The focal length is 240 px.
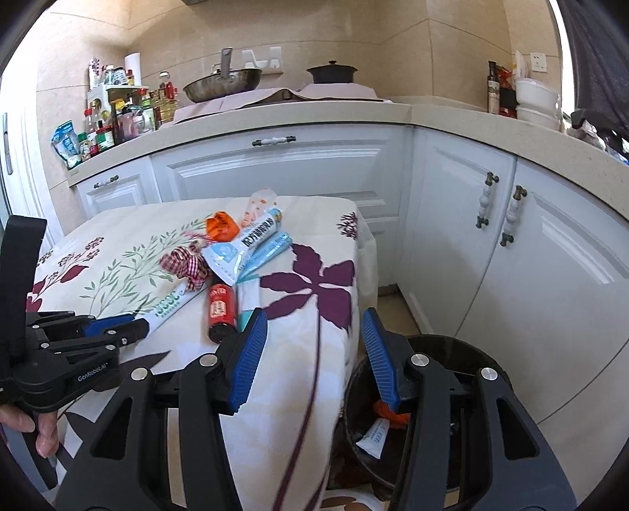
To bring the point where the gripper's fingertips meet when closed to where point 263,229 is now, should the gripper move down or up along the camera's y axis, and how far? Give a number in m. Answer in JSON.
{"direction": "up", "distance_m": 0.064}

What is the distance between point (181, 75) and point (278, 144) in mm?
846

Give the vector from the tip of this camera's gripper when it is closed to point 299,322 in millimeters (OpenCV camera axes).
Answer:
(-13, 19, 58)

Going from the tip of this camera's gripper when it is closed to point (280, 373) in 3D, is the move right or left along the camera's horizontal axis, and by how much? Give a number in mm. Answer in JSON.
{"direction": "left", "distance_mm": 25}

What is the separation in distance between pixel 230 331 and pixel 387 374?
12.7cm

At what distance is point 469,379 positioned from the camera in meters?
0.068

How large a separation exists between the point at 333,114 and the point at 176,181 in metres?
0.499

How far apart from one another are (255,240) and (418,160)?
60.1cm

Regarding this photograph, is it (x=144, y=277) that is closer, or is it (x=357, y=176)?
(x=144, y=277)

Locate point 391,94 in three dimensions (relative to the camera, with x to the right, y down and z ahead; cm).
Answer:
(35.3, -73.3, 90.4)

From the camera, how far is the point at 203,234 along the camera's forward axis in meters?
0.330

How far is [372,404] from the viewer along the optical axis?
0.371 meters

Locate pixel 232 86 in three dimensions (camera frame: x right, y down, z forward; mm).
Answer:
(-283, -575, 656)

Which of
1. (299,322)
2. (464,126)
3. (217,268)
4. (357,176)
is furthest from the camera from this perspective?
(357,176)

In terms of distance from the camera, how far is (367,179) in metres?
0.704

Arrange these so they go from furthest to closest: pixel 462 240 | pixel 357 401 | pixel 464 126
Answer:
pixel 462 240 → pixel 464 126 → pixel 357 401

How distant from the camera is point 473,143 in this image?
0.391 metres

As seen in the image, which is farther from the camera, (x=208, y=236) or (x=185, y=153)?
(x=185, y=153)

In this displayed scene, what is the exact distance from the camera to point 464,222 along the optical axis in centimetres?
48.5

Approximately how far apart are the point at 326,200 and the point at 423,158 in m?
0.408

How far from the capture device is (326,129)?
1.983 feet

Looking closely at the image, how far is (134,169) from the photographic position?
0.563 meters

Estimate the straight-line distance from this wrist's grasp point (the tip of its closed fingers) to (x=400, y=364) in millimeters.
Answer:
60

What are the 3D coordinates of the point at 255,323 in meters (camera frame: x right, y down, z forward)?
(-0.028, 0.032, 0.106)

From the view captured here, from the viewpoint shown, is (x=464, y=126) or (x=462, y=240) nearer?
(x=464, y=126)

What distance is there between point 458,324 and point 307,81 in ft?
3.817

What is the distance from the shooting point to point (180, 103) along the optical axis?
792 mm
